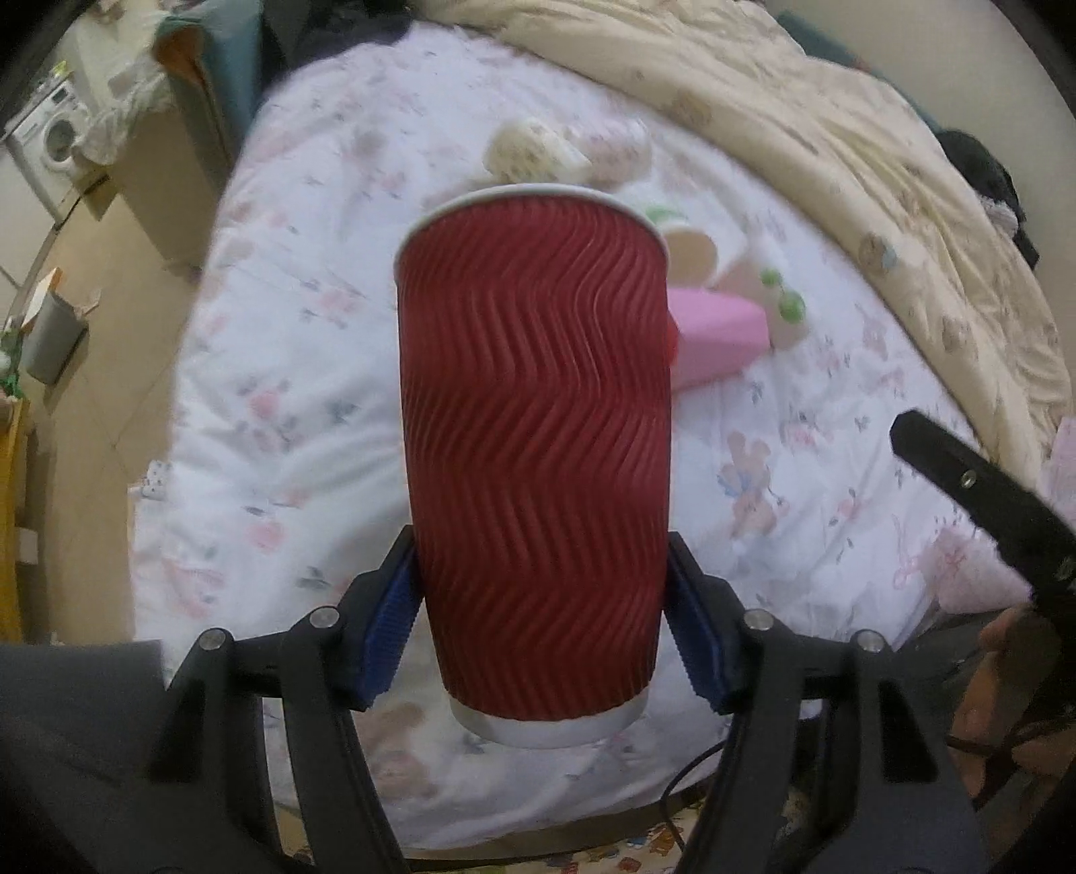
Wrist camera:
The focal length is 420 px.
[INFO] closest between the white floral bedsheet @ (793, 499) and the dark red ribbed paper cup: the dark red ribbed paper cup
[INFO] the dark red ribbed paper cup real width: 62 millimeters
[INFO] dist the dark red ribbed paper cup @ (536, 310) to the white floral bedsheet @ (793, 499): 256 millimeters
